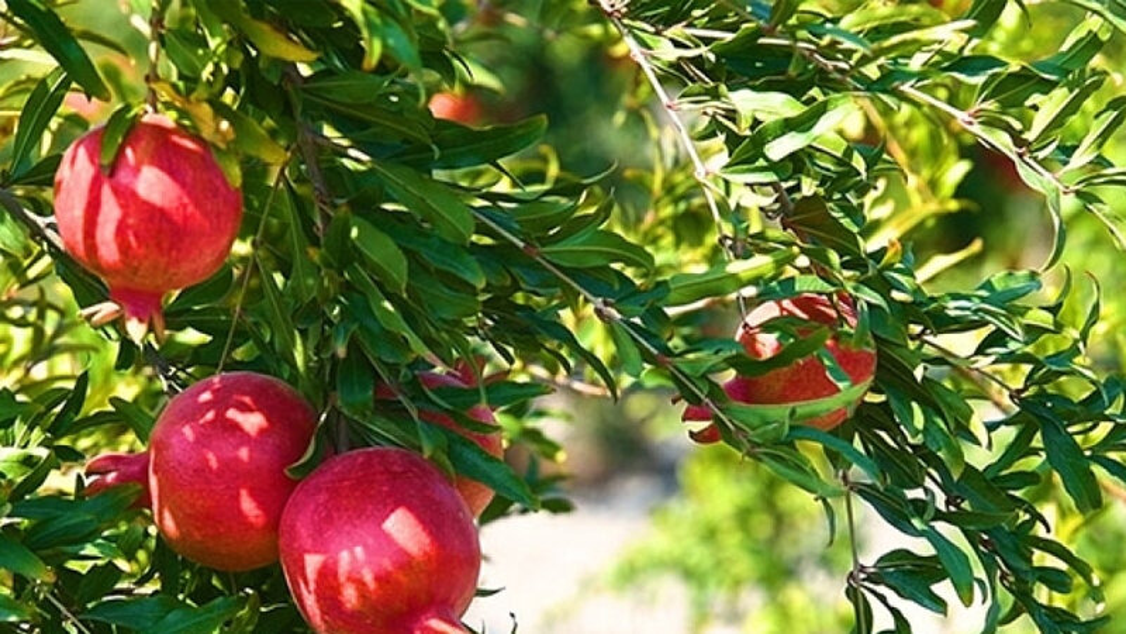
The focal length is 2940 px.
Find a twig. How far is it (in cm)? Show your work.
Position in the image: (608, 316)
Endpoints: (473, 212), (738, 426)
Span in the image = sqrt((738 - 473)^2 + (426 - 212)^2) = 341 px
Real span: about 15.6 cm
Depth = focal length * real span / span in the image = 2940 * 15.6 / 341 = 134.5 cm
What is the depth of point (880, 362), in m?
1.42
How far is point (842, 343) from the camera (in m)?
1.37
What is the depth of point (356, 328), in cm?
129.1
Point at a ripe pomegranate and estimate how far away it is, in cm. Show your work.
Position in the image: (220, 468)
Endpoints: (169, 544), (279, 381)
Span in the image = sqrt((279 - 169)^2 + (544 - 381)^2) = 197 px
Real span: about 8.7 cm
Depth = focal length * real span / span in the image = 2940 * 8.7 / 197 = 129.8 cm
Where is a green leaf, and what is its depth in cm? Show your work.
Position in the image: (477, 144)
Endpoints: (399, 159), (546, 130)
Span in the image = sqrt((546 - 399)^2 + (159 - 130)^2) = 150 px
Real span: about 6.9 cm
Depth = focal length * real span / span in the image = 2940 * 6.9 / 150 = 135.2 cm
